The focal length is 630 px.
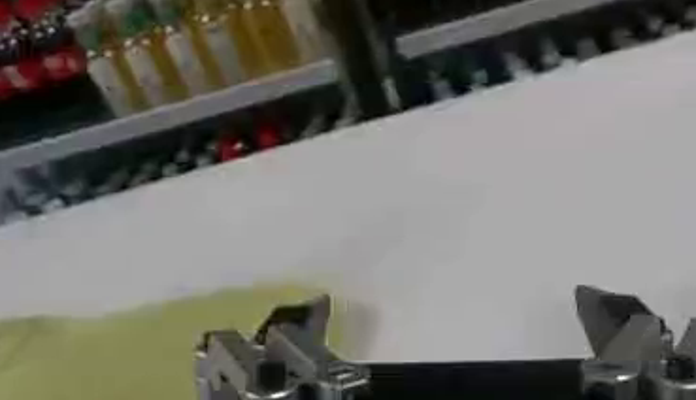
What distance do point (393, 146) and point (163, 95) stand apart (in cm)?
73.5

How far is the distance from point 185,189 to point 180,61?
23.40 inches

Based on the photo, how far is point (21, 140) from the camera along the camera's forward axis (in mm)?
1232

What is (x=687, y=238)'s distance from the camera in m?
0.315

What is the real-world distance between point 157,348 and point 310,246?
11.6cm

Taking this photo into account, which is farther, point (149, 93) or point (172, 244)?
point (149, 93)

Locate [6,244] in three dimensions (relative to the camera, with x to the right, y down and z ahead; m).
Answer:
(-0.314, 0.040, 0.634)

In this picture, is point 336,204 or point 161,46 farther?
point 161,46

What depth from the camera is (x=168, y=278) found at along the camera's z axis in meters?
0.475

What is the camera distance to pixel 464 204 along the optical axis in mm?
423

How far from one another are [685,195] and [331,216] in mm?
247

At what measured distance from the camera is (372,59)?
991mm

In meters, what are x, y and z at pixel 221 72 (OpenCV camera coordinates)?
(-0.218, -0.225, 1.138)

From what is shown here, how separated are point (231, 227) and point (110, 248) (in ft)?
0.378

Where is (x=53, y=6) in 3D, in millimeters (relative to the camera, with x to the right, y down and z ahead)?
(-506, -338, 1158)

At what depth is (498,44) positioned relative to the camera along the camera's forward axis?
121.6 cm

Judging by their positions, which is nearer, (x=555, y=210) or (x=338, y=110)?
(x=555, y=210)

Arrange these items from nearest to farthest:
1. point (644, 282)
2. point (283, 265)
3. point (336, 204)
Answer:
point (644, 282)
point (283, 265)
point (336, 204)

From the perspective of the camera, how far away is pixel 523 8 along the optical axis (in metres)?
0.997

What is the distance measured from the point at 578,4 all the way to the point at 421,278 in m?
0.795

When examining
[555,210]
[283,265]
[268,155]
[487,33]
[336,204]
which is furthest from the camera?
[487,33]

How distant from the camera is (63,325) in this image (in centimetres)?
44.2

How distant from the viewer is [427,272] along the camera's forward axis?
373 millimetres
